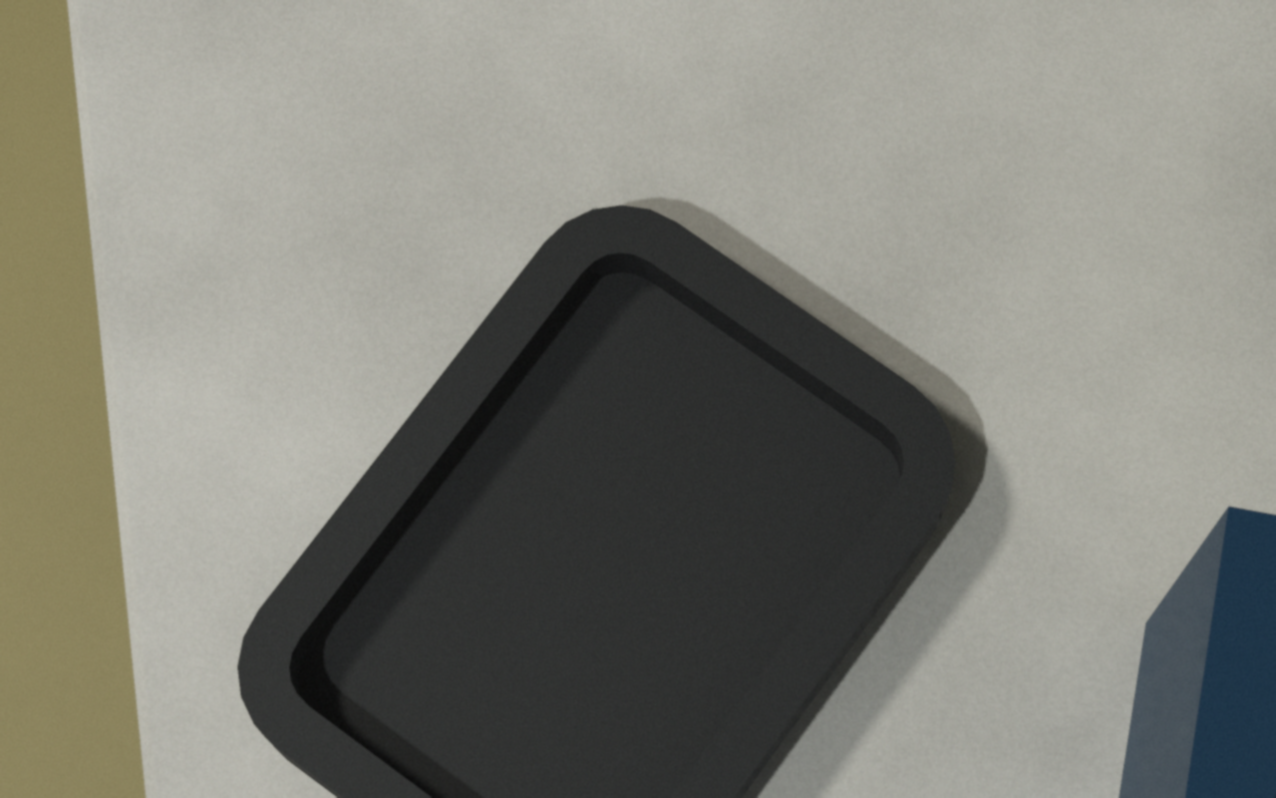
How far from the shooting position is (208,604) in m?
0.46

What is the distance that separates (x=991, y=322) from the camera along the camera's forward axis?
0.47 meters

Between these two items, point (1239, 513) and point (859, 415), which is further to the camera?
point (859, 415)

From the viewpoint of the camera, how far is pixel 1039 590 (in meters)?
0.46

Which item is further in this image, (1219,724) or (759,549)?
(759,549)

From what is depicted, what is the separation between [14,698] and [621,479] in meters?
0.66

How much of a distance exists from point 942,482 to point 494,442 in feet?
0.22

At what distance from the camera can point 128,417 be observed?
18.49 inches

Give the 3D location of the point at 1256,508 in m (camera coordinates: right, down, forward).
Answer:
(0.093, 0.016, 0.462)

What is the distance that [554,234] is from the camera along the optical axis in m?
0.46

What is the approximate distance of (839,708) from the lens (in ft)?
1.50

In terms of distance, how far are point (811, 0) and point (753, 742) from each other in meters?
0.12

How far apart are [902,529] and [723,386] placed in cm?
3.7

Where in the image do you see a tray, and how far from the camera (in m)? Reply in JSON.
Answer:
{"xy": [602, 540], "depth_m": 0.460}

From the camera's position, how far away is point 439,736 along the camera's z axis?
1.485ft

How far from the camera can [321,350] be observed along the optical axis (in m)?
0.47

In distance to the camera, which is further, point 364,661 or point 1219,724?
point 364,661

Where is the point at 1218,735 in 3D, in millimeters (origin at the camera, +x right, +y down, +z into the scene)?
(71, 41, 378)
